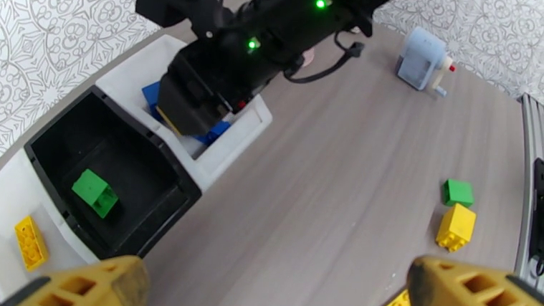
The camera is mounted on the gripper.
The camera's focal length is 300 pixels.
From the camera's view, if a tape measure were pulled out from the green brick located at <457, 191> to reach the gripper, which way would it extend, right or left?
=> Left.
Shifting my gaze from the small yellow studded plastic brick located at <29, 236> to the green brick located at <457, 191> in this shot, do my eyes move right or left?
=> Right.
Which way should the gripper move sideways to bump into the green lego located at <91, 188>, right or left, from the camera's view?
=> Left.
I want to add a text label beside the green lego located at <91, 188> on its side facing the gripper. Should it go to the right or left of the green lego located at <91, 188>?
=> Right.
